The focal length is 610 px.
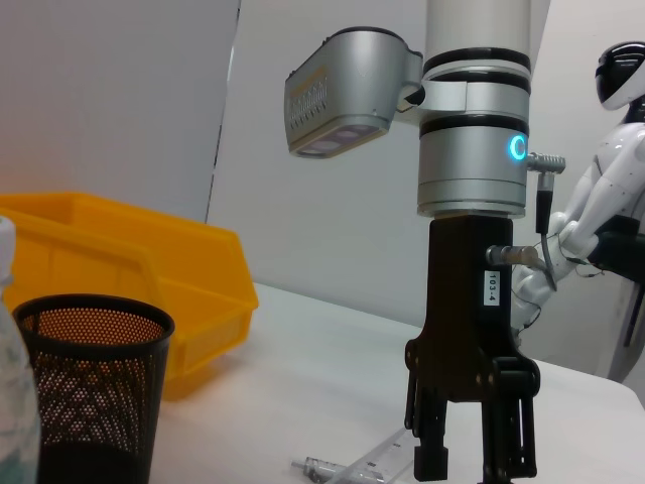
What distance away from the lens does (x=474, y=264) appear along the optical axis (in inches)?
13.57

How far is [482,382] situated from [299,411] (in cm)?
21.2

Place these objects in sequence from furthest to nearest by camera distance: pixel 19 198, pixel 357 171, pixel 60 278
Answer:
1. pixel 357 171
2. pixel 19 198
3. pixel 60 278

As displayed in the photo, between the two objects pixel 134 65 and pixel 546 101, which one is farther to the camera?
pixel 546 101

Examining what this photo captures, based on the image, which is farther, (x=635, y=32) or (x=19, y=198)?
(x=635, y=32)

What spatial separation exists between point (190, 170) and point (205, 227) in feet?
0.938

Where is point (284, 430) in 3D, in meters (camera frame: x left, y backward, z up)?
(0.023, -0.471, -0.142)

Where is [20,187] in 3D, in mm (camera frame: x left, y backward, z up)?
(264, -556, 51)

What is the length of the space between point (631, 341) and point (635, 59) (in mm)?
925

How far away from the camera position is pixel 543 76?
2.415 metres

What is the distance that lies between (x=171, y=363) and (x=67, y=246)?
0.120 m

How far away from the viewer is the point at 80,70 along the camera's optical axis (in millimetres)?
593

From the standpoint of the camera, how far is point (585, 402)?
66.1cm

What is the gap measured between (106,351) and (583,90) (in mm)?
2458

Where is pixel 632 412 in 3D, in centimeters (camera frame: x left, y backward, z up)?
(-33.8, -66.1, -18.0)

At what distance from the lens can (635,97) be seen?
6.667 ft

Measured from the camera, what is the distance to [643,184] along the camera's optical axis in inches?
73.78

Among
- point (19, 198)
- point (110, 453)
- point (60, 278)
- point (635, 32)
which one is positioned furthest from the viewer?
point (635, 32)

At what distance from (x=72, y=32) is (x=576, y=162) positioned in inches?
87.75

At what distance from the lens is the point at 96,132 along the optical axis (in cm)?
63.4

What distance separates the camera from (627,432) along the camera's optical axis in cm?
60.3

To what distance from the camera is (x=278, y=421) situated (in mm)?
482
